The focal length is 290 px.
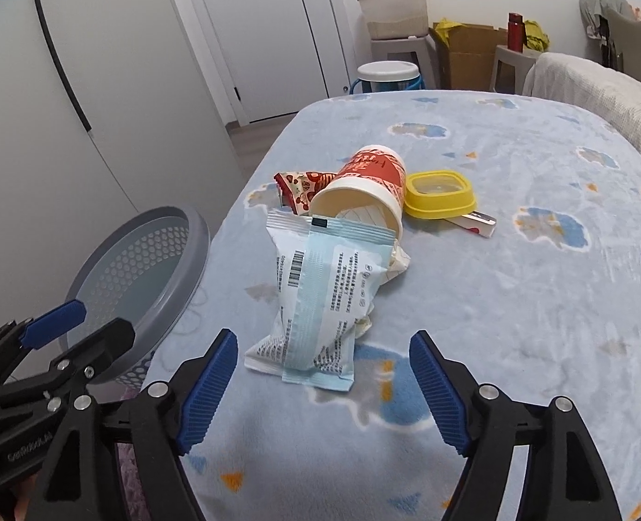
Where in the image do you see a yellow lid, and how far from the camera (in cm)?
[440,195], 21.9 cm

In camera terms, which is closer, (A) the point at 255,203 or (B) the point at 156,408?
(B) the point at 156,408

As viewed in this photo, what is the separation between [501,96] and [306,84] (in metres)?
1.532

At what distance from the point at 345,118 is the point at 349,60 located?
141.9 cm

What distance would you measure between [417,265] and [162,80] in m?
0.869

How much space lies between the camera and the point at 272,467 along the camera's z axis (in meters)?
0.140

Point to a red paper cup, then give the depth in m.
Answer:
(366, 186), 0.186 m

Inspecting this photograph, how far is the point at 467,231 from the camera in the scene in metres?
0.227

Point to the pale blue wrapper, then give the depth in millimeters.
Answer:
[324,295], 151 millimeters

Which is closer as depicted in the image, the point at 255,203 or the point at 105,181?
the point at 255,203

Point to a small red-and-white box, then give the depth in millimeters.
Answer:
(477,223), 217 millimeters

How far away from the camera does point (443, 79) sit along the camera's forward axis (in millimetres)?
1244

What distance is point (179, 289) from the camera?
0.238 meters

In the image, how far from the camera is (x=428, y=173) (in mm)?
262

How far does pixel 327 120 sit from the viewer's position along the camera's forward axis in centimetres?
45.4

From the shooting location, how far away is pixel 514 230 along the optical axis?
21.4 cm

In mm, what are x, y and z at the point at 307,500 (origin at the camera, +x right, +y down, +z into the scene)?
(-8, 140, 122)

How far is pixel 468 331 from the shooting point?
17.0 centimetres

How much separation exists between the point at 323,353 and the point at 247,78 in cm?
202.8

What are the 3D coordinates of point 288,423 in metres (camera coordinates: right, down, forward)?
(-0.020, 0.103, 0.158)

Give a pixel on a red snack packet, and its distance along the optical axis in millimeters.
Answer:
[298,186], 252 millimeters

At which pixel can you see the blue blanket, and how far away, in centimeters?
[532, 302], 16.7 centimeters

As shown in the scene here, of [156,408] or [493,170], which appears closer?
[156,408]
